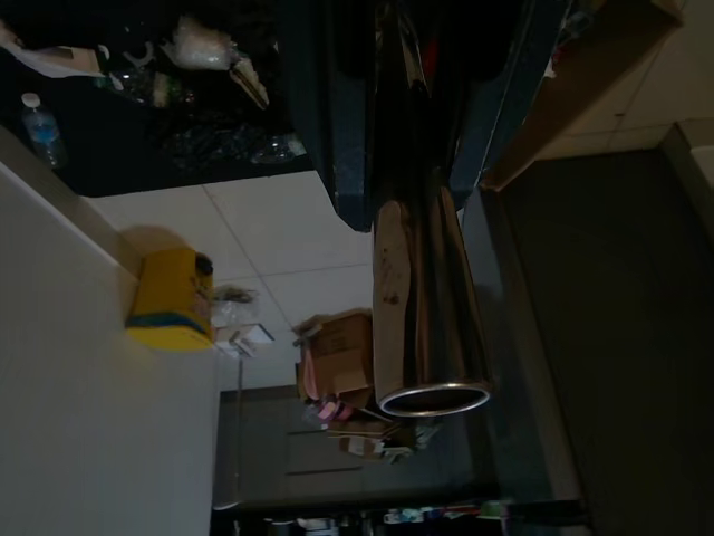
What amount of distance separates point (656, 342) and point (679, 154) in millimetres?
495

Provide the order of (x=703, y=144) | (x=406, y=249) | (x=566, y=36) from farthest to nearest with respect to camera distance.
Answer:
(x=703, y=144) → (x=566, y=36) → (x=406, y=249)

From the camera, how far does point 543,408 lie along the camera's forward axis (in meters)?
0.89

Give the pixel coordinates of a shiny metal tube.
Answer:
(431, 324)

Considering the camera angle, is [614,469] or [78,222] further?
[78,222]

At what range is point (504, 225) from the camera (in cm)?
108.1

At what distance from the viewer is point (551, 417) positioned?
886mm

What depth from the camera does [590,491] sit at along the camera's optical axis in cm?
83.0

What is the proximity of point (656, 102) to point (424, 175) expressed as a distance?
1236 mm

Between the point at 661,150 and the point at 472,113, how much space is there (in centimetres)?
136.4

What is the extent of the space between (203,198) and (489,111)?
1.25 m

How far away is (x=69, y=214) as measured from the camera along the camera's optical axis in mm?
1125

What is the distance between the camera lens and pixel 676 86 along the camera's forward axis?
38.73 inches

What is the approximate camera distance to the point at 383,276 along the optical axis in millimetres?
71

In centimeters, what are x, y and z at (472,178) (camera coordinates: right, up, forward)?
(2.1, 1.8, 8.1)

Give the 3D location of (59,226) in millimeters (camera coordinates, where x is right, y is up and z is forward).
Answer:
(-736, 131, 1097)

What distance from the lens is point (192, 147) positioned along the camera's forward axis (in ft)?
2.93

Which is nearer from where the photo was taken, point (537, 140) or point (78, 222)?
point (537, 140)
